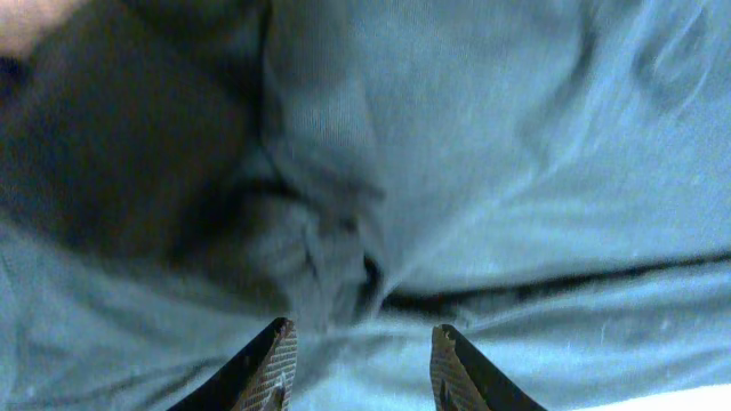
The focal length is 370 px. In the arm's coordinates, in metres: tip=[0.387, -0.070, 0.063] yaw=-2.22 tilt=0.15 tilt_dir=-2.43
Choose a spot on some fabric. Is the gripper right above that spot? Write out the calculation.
Fabric: pixel (351, 166)
Going straight down, the gripper lands at: (340, 209)
Offset right in the image ≈ 0.004 m
Offset up in the image ≈ 0.019 m
Image right, in the arm's axes = (cos(yaw), sin(yaw)) = (cos(-2.22), sin(-2.22)) = (-0.605, -0.797)
Image up, in the arm's axes = (-sin(yaw), cos(yaw)) = (0.797, -0.605)
Move = offset right · image right + offset up · image up = 0.004 · (-0.605, -0.797) + 0.019 · (0.797, -0.605) = (0.013, -0.015) m
New position = tip + move = (0.387, -0.070) + (0.013, -0.015) = (0.400, -0.085) m
Length of the move = √(0.013² + (-0.015)²) = 0.01985 m
Lined up (within 0.02 m)? 0.01985 < 0.02, so yes
